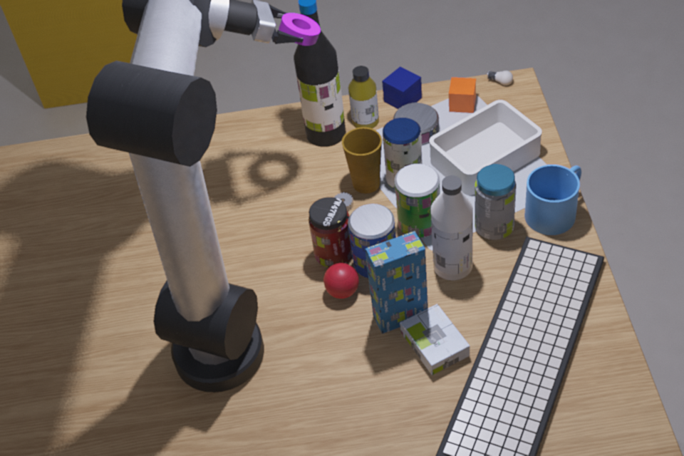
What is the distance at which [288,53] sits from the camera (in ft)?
10.845

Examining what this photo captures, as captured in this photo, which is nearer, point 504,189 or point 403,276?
point 403,276

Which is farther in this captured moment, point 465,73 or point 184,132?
point 465,73

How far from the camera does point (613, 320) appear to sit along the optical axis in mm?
1528

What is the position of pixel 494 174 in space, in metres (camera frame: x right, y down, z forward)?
(0.245, -0.086, 1.587)

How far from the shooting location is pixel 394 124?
5.535 ft

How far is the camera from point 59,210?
5.899 ft

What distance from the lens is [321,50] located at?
1693 millimetres

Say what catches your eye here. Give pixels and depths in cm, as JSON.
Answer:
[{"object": "block", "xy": [402, 88], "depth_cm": 185.1}, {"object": "bottle", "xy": [319, 86], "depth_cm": 173.3}]

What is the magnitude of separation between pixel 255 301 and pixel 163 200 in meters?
0.294

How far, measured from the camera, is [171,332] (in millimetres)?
1445

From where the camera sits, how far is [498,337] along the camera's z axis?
1508mm

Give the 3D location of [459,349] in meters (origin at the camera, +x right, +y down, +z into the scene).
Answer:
(0.177, 0.182, 1.487)

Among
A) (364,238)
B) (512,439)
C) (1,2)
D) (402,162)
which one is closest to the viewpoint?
(512,439)

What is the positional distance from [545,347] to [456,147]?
1.523ft

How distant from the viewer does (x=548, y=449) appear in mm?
1396

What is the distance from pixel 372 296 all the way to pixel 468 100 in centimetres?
50.4

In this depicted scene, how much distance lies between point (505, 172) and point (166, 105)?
2.127ft
